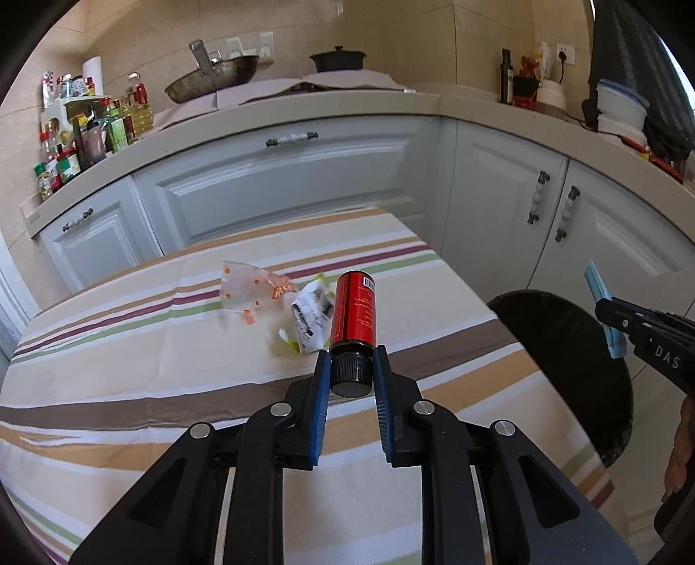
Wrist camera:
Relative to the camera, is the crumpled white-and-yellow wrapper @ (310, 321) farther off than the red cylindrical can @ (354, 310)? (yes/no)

yes

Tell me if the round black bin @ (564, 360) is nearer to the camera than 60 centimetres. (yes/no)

yes

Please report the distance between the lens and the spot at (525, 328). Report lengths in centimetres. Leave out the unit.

34.4

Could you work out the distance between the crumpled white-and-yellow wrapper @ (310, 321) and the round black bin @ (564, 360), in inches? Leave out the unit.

15.9

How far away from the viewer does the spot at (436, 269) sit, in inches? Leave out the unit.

10.3

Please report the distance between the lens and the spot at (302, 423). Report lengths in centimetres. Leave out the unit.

7.4

